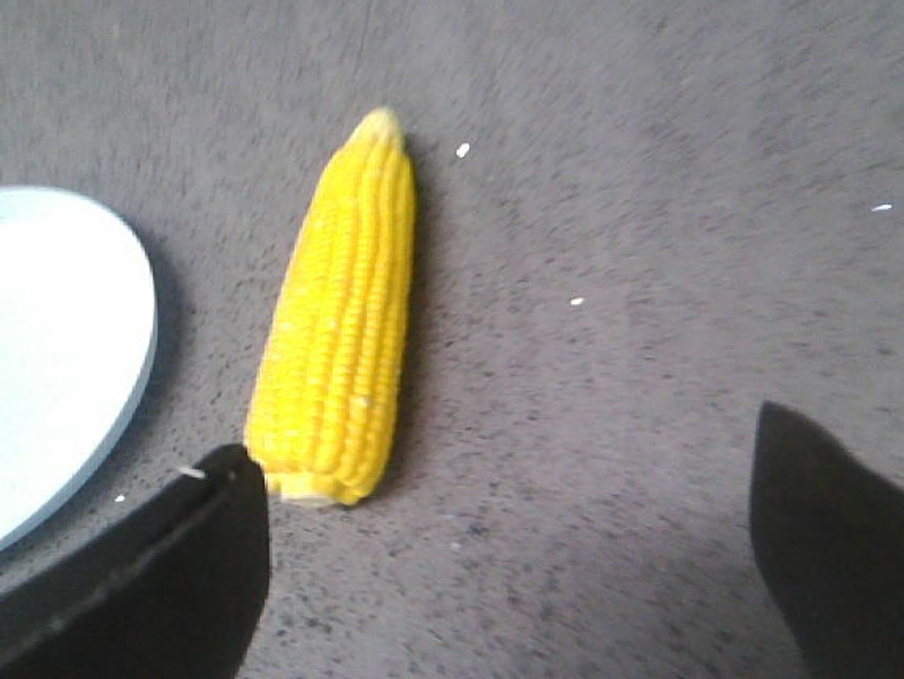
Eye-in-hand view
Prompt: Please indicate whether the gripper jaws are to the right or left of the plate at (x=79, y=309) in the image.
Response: right

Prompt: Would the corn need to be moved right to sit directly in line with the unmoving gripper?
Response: yes

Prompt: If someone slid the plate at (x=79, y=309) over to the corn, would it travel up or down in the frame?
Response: down

